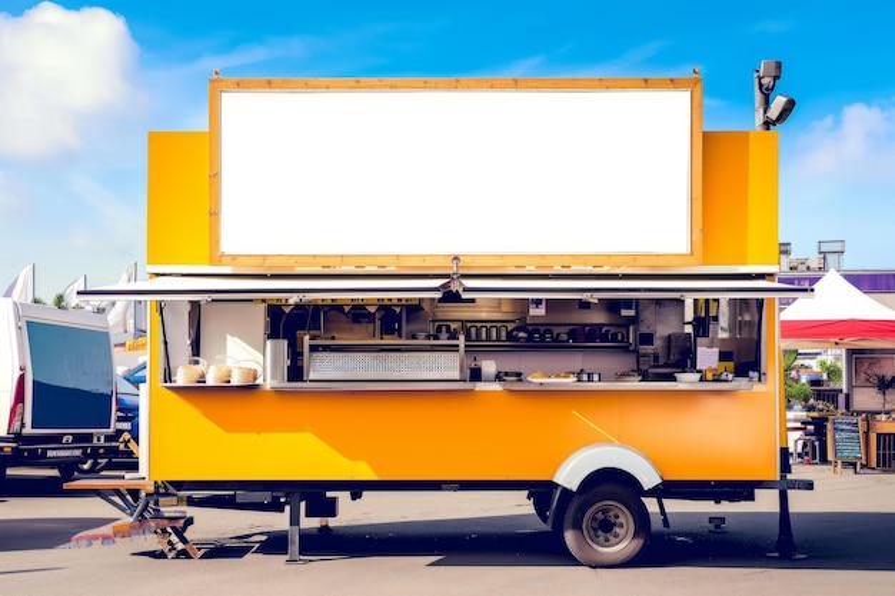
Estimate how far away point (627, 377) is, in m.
11.15
